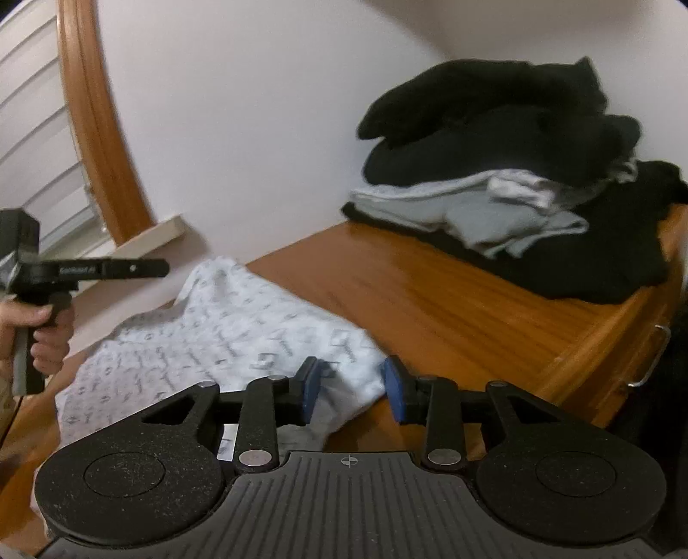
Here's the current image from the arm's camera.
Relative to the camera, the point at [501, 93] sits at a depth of 0.228 m.
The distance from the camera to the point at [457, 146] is 0.275 m.
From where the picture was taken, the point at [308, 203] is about 0.508 m away.
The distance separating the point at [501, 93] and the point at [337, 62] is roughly 0.346 m.
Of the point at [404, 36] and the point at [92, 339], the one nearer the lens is the point at [92, 339].
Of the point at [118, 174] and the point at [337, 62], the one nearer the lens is the point at [118, 174].
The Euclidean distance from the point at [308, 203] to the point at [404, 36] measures 0.394 m.
